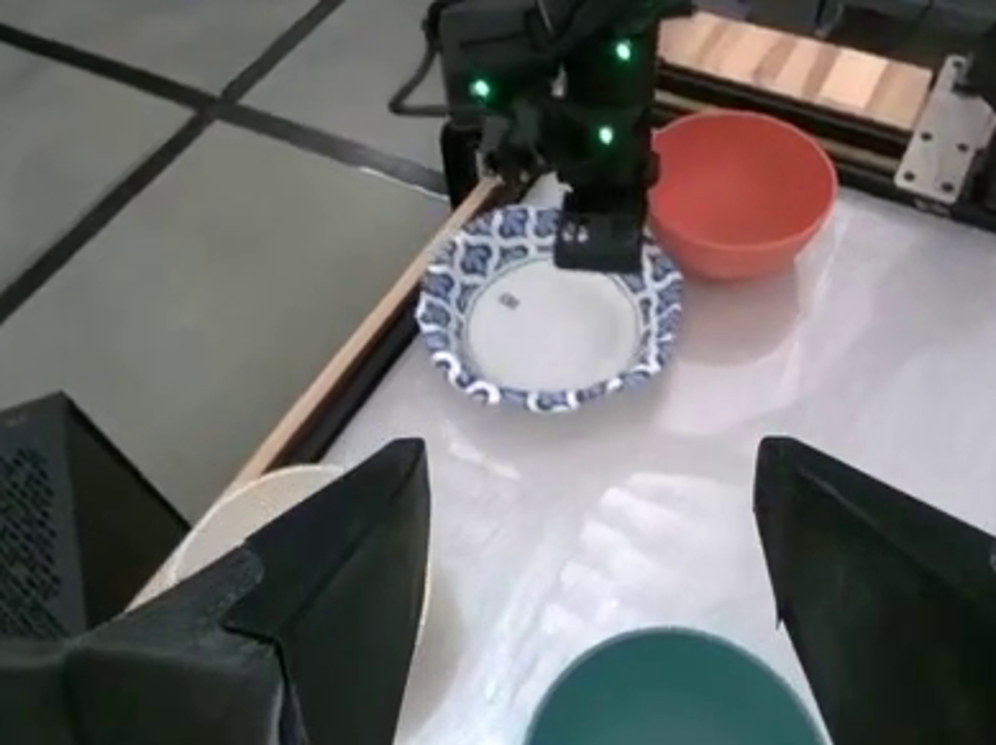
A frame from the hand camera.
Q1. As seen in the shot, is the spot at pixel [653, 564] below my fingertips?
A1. Yes.

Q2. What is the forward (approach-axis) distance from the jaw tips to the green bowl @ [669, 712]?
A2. Something like 10.0in.

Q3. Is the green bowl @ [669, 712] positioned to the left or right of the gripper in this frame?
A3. Right, that's it.

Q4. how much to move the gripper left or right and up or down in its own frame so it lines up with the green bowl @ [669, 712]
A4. You'd move 2.9in to the right and 11.4in down.

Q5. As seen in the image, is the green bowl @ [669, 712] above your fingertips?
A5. No.

